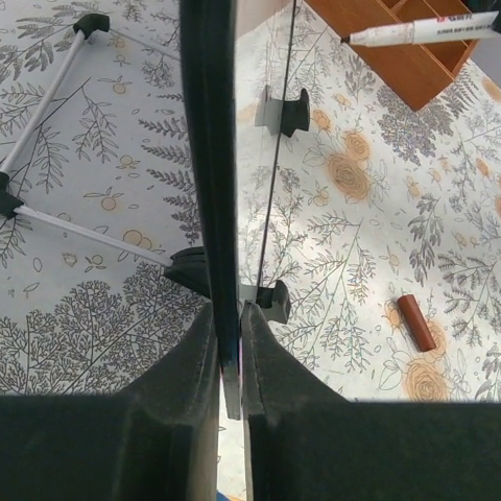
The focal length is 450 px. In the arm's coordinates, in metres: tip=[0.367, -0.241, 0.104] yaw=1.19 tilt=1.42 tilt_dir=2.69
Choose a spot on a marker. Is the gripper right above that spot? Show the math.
Marker: at (466, 26)
Where the gripper would land: (148, 380)
Error right in the picture ≈ 0.085 m
Error up in the picture ≈ 0.133 m
Picture right, in the arm's axes = (cos(yaw), sin(yaw)) = (cos(1.19), sin(1.19)) = (0.372, 0.928)
Picture up, in the arm's axes = (-sin(yaw), cos(yaw)) = (-0.928, 0.372)
Move = error right × picture right + error up × picture up = 0.085 × (0.372, 0.928) + 0.133 × (-0.928, 0.372) = (-0.092, 0.128) m
New position = tip + move = (0.367, -0.241) + (-0.092, 0.128) = (0.275, -0.113) m
Length of the move = √((-0.092)² + 0.128²) = 0.158 m
Lined up (within 0.02 m)? 0.158 ≥ 0.02, so no
